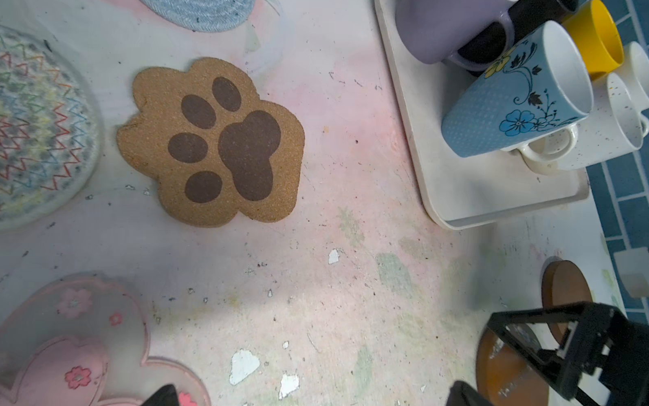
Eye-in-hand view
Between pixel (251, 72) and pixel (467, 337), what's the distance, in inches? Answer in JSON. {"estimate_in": 12.2}
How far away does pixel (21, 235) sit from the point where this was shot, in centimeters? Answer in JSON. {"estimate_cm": 13.4}
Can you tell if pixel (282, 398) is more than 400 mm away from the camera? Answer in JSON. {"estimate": false}
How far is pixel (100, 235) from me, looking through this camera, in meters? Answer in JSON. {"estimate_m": 0.151}
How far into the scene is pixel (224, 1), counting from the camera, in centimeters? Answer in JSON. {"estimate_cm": 22.8}
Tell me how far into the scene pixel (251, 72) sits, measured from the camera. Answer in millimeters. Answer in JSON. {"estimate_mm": 227}
